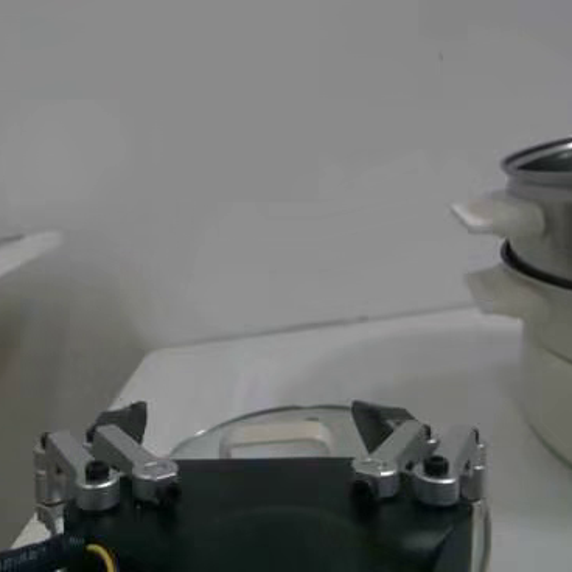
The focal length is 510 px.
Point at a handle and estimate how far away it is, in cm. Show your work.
Position in the image: (501, 215)
Edges: (454, 215), (543, 215)
Span in pixels = 543 - 454 = 89 px
Physical span ~ 5.8 cm
Distance from the camera = focal length * physical span / span in pixels = 510 * 5.8 / 89 = 33.2 cm
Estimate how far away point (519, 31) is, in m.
0.595
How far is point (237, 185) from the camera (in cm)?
70.1
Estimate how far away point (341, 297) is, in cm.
72.3
